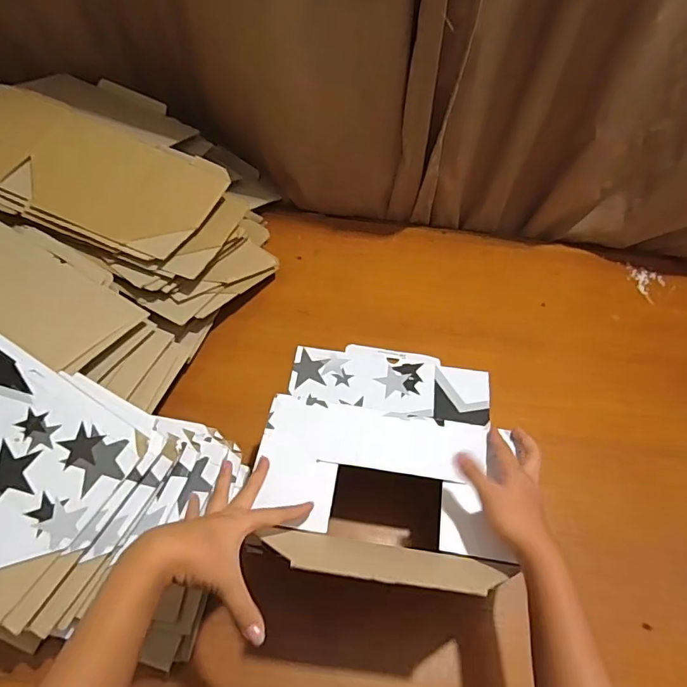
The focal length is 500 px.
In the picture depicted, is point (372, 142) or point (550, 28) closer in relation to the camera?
point (550, 28)

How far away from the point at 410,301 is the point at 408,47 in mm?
357

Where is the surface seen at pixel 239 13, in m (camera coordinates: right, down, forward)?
(-0.129, -0.407, 0.618)

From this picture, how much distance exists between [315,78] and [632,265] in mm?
605

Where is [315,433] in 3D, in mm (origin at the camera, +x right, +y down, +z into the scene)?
(-30, 97, 540)

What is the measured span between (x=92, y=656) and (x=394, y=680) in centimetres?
30.8

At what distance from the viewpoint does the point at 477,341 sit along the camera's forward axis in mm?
780

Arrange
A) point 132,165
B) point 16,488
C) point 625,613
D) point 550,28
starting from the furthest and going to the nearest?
1. point 132,165
2. point 550,28
3. point 625,613
4. point 16,488

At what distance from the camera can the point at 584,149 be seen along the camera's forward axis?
72.8 centimetres

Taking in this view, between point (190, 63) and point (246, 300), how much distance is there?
15.48 inches

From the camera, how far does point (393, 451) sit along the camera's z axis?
531 millimetres

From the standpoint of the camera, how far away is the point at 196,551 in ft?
1.23

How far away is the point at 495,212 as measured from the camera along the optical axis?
868 millimetres

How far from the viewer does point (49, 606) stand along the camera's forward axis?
0.45 metres

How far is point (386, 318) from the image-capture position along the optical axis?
798 millimetres

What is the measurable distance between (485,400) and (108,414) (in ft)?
1.54

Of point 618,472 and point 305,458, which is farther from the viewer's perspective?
point 618,472

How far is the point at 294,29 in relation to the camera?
2.041 ft

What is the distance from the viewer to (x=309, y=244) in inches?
33.76

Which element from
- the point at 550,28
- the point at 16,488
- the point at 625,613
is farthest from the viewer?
the point at 550,28

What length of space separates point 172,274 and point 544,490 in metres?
0.55

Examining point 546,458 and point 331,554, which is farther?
point 546,458

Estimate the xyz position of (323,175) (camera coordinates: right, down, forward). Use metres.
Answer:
(-0.032, -0.272, 0.811)
